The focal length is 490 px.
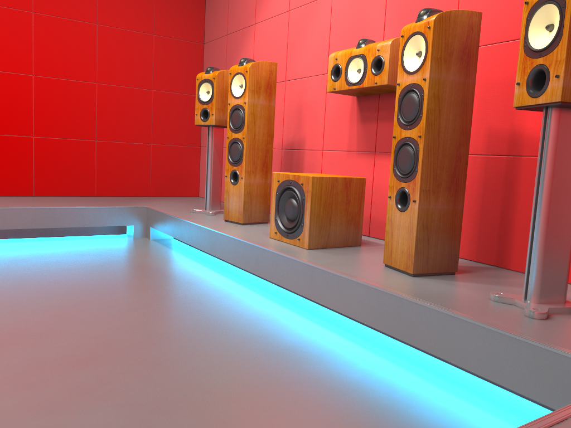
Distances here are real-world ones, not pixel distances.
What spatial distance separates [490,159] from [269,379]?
144cm

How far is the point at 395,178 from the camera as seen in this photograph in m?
2.05

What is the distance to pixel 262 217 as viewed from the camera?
324 cm

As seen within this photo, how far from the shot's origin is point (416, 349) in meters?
1.86

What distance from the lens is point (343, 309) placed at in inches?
75.5

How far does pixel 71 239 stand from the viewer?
367 centimetres

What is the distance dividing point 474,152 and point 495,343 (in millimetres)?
1190

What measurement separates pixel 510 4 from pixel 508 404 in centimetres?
167

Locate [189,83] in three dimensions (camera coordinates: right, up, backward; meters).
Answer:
(-0.93, 1.26, -4.80)

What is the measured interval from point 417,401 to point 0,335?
1457 mm

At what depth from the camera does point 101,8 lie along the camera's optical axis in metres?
4.28

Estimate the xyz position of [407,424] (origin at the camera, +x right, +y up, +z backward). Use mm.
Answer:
(327, -563, -1319)

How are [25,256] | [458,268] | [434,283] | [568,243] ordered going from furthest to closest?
1. [25,256]
2. [458,268]
3. [434,283]
4. [568,243]

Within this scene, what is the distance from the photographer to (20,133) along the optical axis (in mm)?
4064

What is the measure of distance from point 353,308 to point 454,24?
114 centimetres

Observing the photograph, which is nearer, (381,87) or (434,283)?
(434,283)

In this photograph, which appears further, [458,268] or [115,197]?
[115,197]

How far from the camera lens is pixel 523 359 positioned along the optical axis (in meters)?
1.31

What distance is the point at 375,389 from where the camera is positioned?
1513 millimetres

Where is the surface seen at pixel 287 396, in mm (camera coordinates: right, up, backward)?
(6, -532, -1440)

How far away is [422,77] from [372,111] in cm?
101

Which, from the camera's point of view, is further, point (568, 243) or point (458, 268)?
point (458, 268)

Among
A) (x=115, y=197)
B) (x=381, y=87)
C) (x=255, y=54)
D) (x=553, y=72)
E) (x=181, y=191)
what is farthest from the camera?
(x=181, y=191)
